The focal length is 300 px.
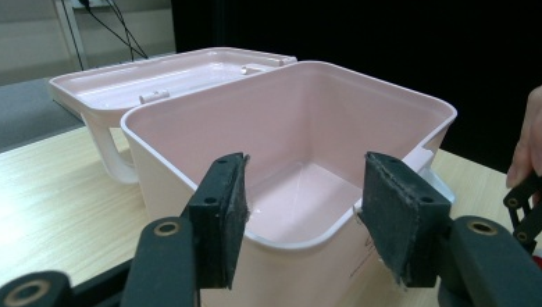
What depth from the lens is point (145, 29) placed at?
4.906 ft

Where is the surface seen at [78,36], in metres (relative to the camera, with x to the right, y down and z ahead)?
(-0.841, -0.511, 1.340)

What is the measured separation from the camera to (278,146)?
13.70 inches

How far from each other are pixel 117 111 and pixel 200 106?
0.210 feet

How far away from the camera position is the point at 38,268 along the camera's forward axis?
9.56 inches

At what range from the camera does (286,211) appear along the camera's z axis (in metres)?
0.312

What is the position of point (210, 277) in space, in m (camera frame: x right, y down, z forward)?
(-0.015, 0.031, 0.076)

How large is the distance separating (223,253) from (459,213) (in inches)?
13.08

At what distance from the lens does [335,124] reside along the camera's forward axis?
1.128 ft

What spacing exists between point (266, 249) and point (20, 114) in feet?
6.711

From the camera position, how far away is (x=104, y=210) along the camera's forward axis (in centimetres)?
29.8

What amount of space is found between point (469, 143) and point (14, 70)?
1.681m

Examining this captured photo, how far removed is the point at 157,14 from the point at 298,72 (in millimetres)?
1462

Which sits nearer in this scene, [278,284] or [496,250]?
[496,250]

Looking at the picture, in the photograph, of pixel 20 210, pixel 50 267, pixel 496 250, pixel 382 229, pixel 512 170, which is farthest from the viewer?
pixel 20 210

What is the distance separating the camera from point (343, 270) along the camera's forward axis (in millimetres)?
181

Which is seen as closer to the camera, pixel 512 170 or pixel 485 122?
pixel 512 170

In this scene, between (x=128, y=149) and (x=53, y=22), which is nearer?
(x=128, y=149)

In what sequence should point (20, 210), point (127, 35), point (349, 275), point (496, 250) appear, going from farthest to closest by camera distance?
point (127, 35) → point (20, 210) → point (349, 275) → point (496, 250)

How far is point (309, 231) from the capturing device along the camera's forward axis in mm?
292

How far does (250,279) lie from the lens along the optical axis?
0.135 meters

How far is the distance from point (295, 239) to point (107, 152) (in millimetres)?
188

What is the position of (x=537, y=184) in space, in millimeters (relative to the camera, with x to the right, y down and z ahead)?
(157, 18, 171)
